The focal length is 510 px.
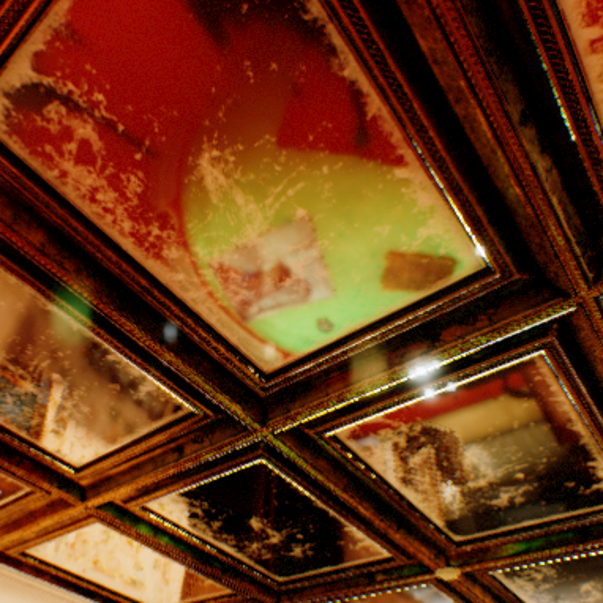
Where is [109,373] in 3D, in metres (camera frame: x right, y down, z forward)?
(-0.64, 0.24, 1.58)

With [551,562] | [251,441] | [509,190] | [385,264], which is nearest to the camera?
[509,190]

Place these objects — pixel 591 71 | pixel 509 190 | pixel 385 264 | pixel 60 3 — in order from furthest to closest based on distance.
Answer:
pixel 385 264
pixel 509 190
pixel 591 71
pixel 60 3

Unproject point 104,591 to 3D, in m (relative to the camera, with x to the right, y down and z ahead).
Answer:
(-1.20, 1.77, 2.81)

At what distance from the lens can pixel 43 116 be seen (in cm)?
105

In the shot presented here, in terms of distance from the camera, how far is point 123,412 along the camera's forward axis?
5.62 feet

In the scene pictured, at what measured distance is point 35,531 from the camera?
231cm

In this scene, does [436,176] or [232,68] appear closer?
[232,68]

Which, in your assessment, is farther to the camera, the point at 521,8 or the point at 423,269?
the point at 423,269

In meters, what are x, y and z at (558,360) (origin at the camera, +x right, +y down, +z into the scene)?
(0.71, 0.18, 1.55)

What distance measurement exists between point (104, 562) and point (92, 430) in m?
1.31

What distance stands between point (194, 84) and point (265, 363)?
2.73 ft

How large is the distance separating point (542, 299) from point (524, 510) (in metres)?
1.21

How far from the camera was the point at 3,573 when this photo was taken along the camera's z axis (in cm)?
258

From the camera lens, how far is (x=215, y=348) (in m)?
1.48

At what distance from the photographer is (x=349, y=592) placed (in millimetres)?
2658

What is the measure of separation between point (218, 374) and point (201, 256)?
432 millimetres

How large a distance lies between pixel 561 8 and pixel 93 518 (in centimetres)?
240

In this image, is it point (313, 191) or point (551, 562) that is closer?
point (313, 191)

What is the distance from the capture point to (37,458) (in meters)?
1.88

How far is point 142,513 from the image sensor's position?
2.16m

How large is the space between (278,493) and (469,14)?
1759 millimetres

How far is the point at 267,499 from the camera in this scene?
2116 mm
